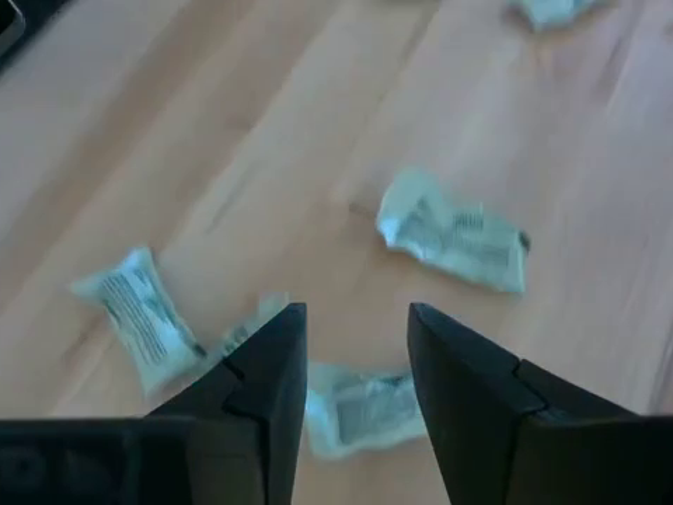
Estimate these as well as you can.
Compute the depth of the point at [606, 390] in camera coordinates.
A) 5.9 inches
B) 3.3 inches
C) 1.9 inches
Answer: A)
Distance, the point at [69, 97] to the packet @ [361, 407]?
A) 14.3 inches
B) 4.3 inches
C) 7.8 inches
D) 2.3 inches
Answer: C)
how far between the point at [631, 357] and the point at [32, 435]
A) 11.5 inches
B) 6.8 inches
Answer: B)
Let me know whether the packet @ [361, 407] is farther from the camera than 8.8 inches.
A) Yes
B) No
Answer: B)
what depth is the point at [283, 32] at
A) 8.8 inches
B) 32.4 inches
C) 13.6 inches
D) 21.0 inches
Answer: A)
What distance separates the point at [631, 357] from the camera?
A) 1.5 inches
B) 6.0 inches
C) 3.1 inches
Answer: B)
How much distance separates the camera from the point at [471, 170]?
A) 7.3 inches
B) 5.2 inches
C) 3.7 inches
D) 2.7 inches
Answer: A)
